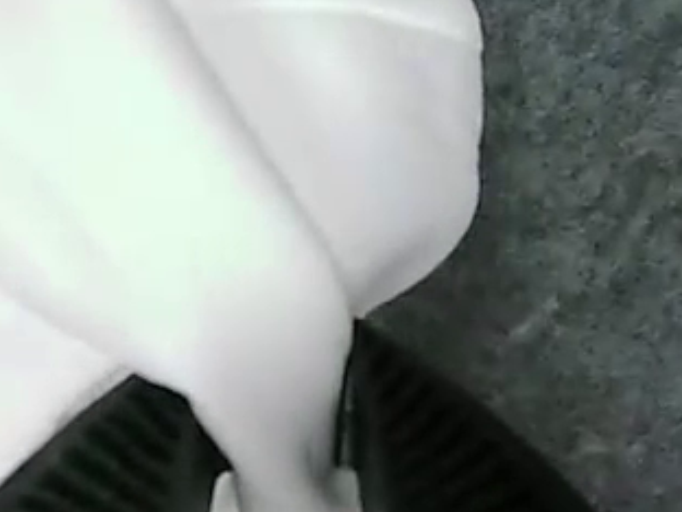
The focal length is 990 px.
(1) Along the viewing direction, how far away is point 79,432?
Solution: 0.109 m
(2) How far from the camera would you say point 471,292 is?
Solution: 0.206 m
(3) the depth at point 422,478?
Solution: 0.105 m
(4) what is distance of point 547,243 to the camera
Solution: 0.201 m
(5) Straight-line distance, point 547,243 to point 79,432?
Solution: 0.117 m
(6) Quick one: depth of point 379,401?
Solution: 0.119 m
